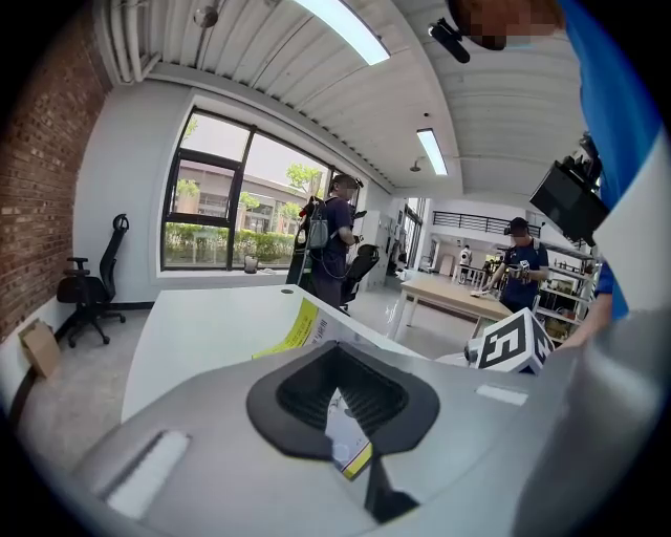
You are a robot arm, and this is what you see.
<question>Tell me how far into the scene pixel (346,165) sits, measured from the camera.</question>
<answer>Pixel (346,165) sits about 290.6 cm away.</answer>
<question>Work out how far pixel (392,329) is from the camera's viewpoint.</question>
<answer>Pixel (392,329) sits about 145.3 cm away.</answer>
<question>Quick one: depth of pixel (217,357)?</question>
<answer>I'd say 24.8 cm.</answer>
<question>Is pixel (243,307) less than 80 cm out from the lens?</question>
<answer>Yes.</answer>
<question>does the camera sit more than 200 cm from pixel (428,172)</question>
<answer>Yes.</answer>
